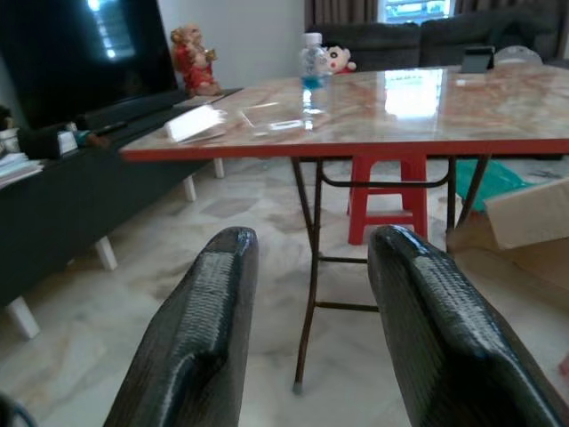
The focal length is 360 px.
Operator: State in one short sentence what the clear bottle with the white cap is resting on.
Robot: The bottle is on the folding table with the marble-patterned top.
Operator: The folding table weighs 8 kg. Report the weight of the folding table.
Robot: 8 kg
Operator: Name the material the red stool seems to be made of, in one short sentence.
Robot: The red stool seems to be made of plastic.
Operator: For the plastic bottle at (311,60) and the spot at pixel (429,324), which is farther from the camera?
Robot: the plastic bottle at (311,60)
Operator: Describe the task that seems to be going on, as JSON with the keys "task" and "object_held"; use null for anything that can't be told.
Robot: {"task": "moving through a living room with an open, empty gripper", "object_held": null}
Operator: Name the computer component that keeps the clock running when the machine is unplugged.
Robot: The CMOS battery
